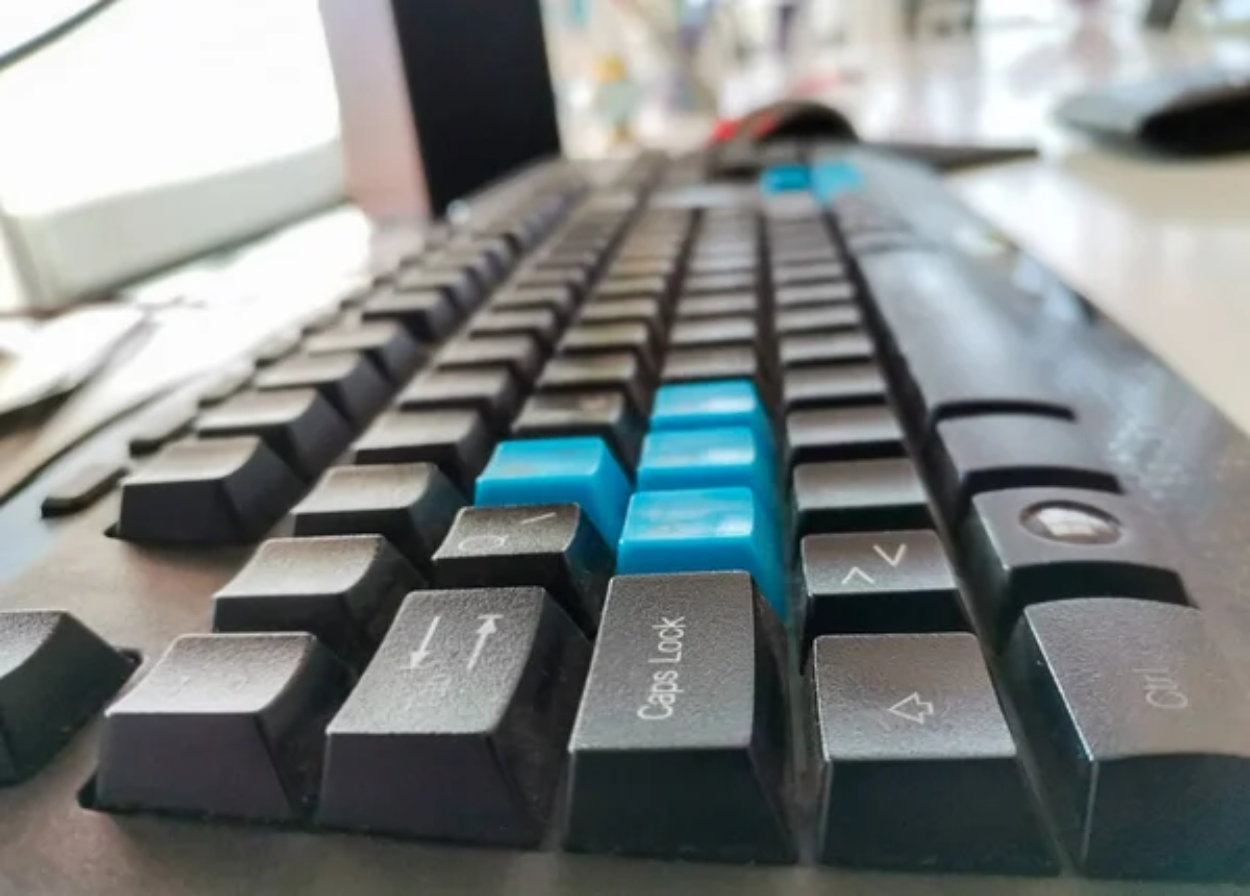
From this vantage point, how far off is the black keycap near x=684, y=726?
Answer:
around 0.146 m
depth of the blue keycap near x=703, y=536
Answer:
around 0.177 m
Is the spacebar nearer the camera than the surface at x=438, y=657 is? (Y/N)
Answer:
N
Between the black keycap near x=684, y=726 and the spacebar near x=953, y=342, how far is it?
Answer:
around 0.104 m
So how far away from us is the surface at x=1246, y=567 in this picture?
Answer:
around 0.179 m
